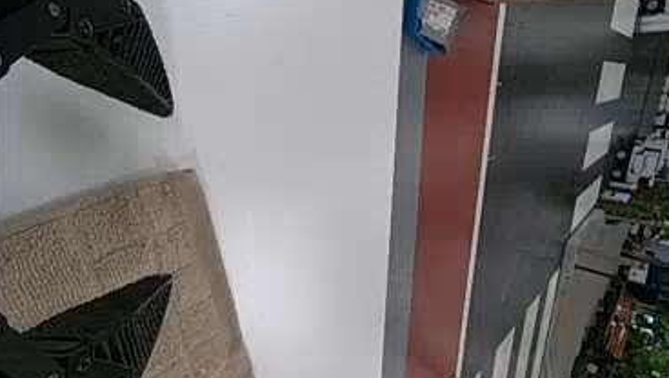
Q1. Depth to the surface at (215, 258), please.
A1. 25.1 centimetres

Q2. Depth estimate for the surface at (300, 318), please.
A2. 33.6 centimetres

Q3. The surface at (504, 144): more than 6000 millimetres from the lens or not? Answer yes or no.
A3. no

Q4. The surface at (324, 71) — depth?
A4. 29.8 centimetres

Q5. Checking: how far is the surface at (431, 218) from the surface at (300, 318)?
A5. 207.0 centimetres

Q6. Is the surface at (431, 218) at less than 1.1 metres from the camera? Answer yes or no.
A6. no

